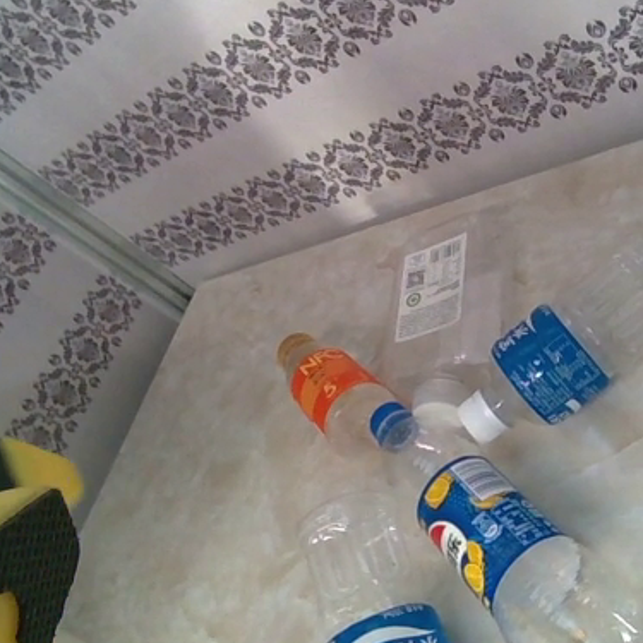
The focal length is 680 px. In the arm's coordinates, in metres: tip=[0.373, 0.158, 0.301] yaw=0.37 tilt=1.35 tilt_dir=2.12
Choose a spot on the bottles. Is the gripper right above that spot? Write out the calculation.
Bottles: at (496, 534)
Spot straight below the gripper: below the image
Gap right in the image ~ -0.111 m
Gap up in the image ~ 0.117 m
Image right, in the arm's axes = (cos(yaw), sin(yaw)) = (cos(0.37), sin(0.37)) = (0.932, 0.362)
Image up, in the arm's axes = (-sin(yaw), cos(yaw)) = (-0.362, 0.932)
Move = gap right * image right + gap up * image up = -0.111 * (0.932, 0.362) + 0.117 * (-0.362, 0.932) = (-0.146, 0.069) m
New position = tip + move = (0.373, 0.158) + (-0.146, 0.069) = (0.227, 0.227) m
Distance to move = sqrt((-0.146)**2 + 0.069**2) = 0.161 m
Lined up (within 0.02 m)? 0.161 >= 0.02, so no
